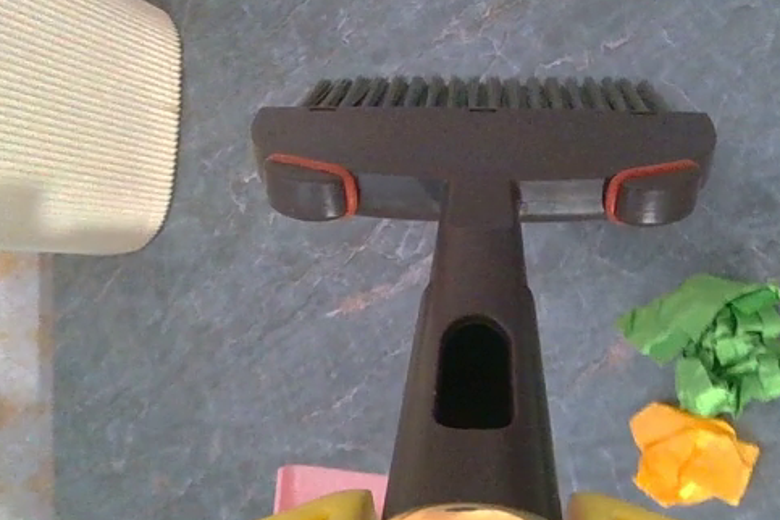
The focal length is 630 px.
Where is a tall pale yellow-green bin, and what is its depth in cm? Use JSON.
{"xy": [65, 62], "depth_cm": 40.3}
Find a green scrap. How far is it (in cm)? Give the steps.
Position in the image: (721, 325)
Endpoints: (688, 280), (743, 408)
Apparent span = √((743 - 688)² + (408 - 280)²) = 139 px
Actual span ≈ 5.3 cm
Distance from the camera = focal length × actual span / apparent span = 630 × 5.3 / 139 = 24.0 cm
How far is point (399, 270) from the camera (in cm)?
35.5
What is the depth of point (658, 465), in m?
0.260
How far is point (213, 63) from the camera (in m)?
0.459
